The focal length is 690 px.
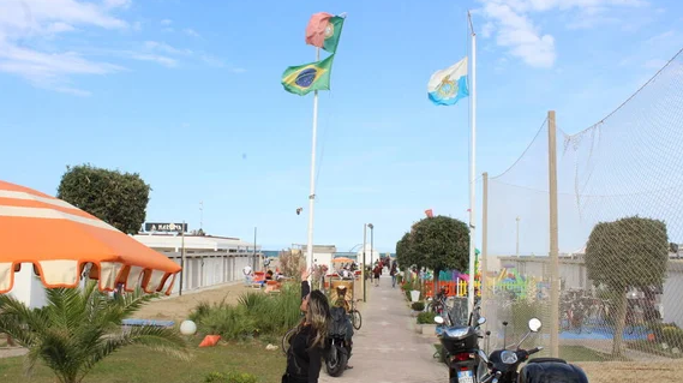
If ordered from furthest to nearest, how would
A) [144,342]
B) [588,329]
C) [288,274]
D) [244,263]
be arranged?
[244,263] > [288,274] > [144,342] > [588,329]

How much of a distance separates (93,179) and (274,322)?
12.0m

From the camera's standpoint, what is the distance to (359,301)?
106ft

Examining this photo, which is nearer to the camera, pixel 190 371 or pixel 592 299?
pixel 592 299

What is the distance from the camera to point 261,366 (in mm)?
12121

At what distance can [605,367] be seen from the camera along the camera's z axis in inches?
253

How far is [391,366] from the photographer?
12.6 metres

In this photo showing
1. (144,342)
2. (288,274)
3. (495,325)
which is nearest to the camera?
(144,342)

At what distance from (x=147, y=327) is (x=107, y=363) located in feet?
13.5

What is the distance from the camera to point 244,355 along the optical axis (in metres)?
13.3

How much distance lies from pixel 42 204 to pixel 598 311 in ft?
16.1

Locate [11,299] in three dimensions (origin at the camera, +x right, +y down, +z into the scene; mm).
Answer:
(-3796, 1242, 7963)

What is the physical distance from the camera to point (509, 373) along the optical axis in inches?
243

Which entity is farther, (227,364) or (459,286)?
(459,286)

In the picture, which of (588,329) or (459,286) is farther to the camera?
(459,286)

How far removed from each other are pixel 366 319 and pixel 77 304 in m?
15.7

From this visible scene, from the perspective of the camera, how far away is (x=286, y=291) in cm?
1678

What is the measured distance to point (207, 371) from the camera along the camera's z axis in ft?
36.8

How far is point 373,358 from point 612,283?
8.34m

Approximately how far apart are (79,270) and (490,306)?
793cm

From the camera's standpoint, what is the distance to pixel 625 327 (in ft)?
19.7

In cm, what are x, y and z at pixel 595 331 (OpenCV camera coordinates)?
(241, 133, 658)

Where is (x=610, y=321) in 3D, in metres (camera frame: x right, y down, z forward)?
(2.40, 1.16, 6.20)
